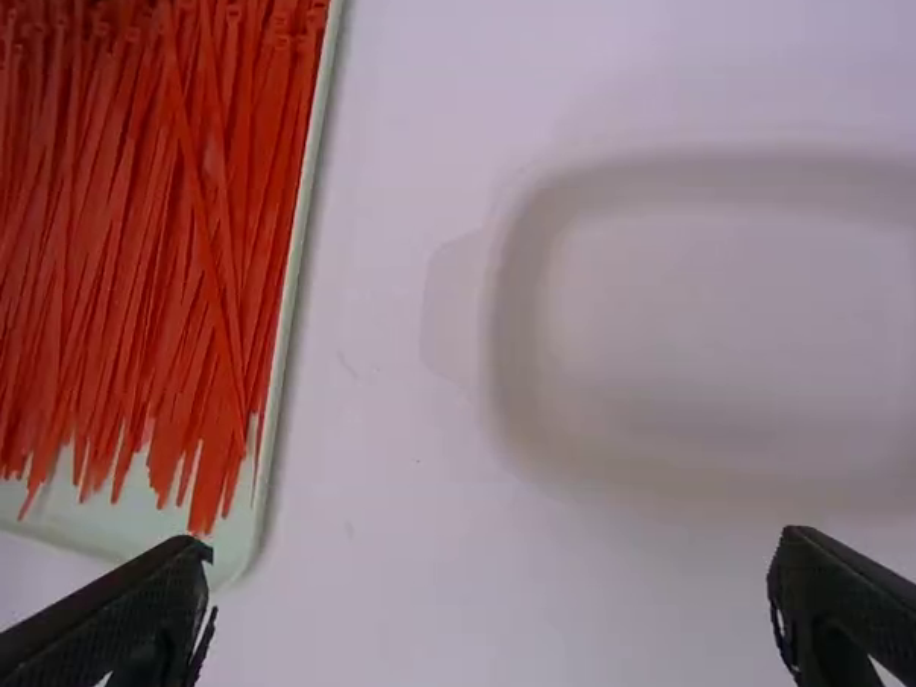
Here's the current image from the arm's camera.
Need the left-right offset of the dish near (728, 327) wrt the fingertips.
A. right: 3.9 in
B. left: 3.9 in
A.
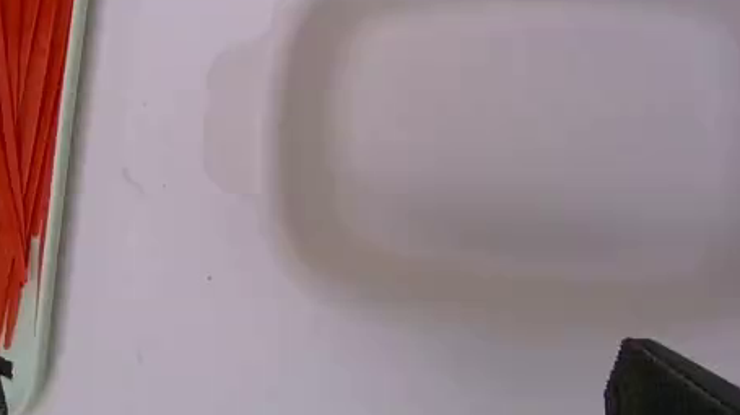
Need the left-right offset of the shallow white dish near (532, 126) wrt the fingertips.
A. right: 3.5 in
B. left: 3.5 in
A.
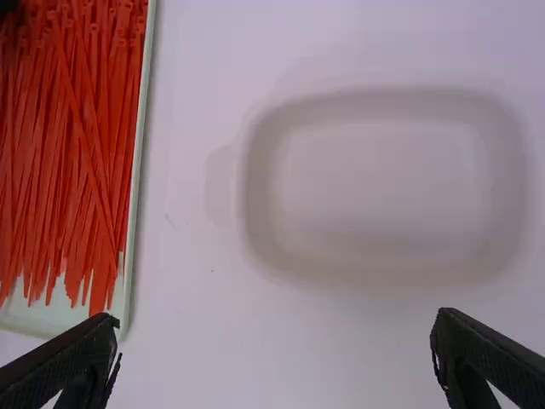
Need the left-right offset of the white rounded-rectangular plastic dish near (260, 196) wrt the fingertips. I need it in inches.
left: 0.5 in
